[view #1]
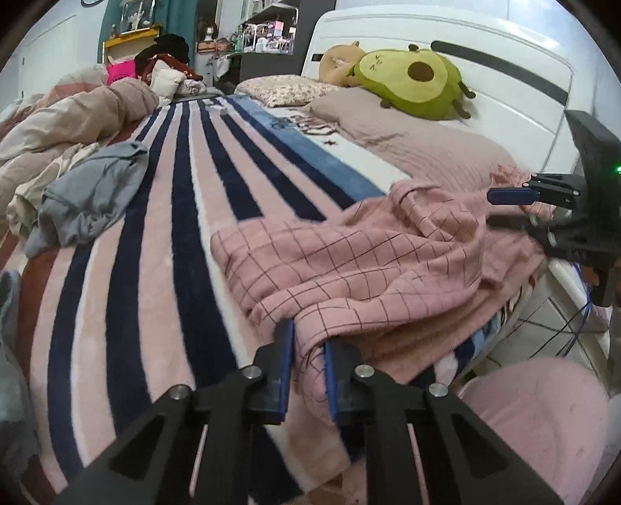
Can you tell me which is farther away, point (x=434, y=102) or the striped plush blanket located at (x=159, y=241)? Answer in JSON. {"value": "point (x=434, y=102)"}
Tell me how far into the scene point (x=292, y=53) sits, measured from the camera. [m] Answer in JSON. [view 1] {"value_m": 1.156}
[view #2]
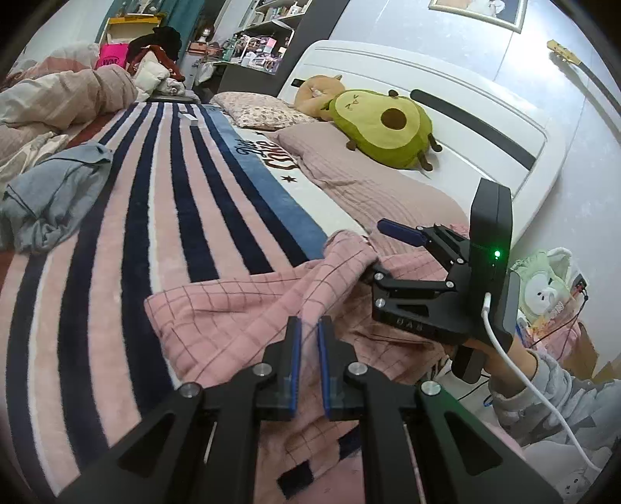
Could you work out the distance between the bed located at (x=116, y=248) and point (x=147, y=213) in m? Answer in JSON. {"value_m": 0.080}
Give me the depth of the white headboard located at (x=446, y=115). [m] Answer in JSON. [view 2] {"value_m": 0.627}
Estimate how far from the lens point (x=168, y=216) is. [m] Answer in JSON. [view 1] {"value_m": 0.251}
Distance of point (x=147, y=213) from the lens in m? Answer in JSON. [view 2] {"value_m": 0.264}
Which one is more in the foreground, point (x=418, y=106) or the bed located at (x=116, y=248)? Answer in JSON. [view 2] {"value": "bed located at (x=116, y=248)"}
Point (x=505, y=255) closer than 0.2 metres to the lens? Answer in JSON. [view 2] {"value": true}
